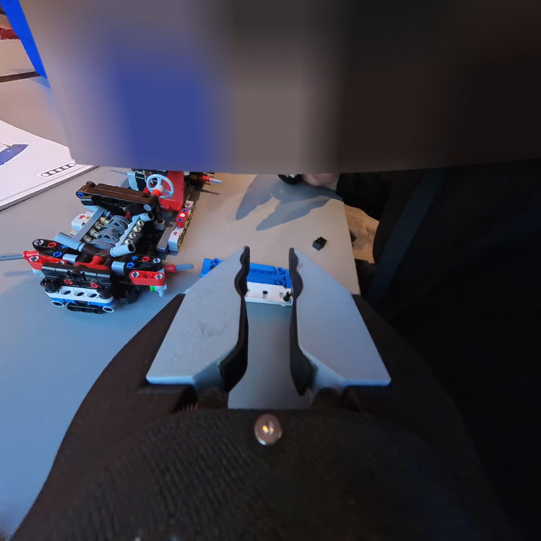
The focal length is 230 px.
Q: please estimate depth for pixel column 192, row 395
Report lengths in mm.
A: Roughly 64 mm
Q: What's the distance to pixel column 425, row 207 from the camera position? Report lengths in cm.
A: Roughly 21.9 cm
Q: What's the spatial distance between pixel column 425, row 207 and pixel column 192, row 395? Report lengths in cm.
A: Roughly 25.0 cm
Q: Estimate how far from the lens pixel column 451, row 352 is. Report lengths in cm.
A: Roughly 18.5 cm
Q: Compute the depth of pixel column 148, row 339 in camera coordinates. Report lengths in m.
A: Roughly 0.075 m
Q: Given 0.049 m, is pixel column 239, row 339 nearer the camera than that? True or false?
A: False
